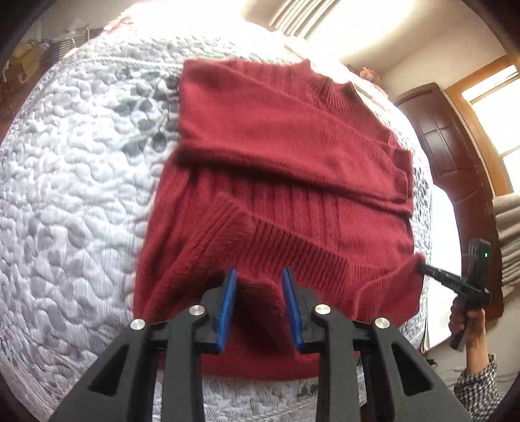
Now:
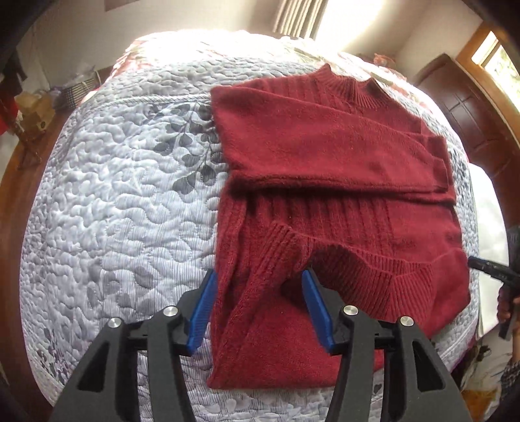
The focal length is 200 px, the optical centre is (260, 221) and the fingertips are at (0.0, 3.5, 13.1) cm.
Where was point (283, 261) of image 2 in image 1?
[220, 238]
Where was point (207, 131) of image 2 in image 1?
[169, 100]
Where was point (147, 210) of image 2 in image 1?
[92, 167]
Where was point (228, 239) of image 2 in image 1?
[163, 206]
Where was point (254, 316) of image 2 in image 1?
[181, 293]
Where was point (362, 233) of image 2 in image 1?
[307, 225]
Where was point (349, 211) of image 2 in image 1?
[296, 200]
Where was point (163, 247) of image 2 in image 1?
[100, 207]
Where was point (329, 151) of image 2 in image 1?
[286, 139]
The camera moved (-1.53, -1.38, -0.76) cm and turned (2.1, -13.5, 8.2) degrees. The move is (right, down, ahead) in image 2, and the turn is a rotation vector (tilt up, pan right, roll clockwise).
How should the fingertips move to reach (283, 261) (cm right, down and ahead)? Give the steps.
In image 1: (220, 238)
Lens distortion: too large to triangulate
Depth ≈ 15.6 cm
Right of the camera = (x - centre x) * depth / focal length = (283 - 260) * 15.6 / 200 = 1.8 cm
Down from the camera = (y - centre y) * depth / focal length = (261 - 221) * 15.6 / 200 = 3.1 cm
Offset = (right, down, depth) - fingertips = (1.8, 3.1, 15.6) - (0.0, 3.5, 13.1) = (1.8, -0.4, 2.5) cm
Between the fingers? no
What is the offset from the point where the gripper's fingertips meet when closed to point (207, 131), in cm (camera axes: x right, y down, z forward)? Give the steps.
In image 1: (169, 100)
Lens distortion: too large to triangulate
Depth ≈ 24.4 cm
Right of the camera ≈ -7.1 cm
Down from the camera ≈ -12.1 cm
Offset = (right, down, depth) - fingertips = (-7.1, -12.1, 24.4) - (0.0, 3.5, 13.1) = (-7.1, -15.6, 11.3) cm
Between the fingers? no
